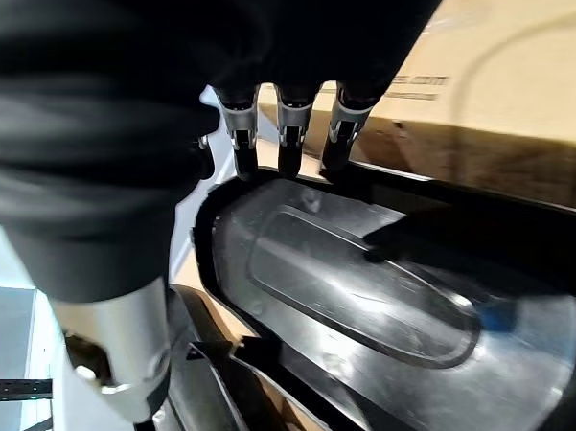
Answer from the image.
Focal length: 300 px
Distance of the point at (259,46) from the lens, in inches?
around 2.5 in

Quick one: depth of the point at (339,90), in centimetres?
around 11.1 cm

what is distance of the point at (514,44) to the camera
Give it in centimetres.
around 14.7 cm

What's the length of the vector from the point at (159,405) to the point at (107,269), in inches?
around 2.2 in

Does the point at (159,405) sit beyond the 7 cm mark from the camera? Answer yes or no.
yes

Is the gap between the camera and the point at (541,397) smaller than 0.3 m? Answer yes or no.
yes

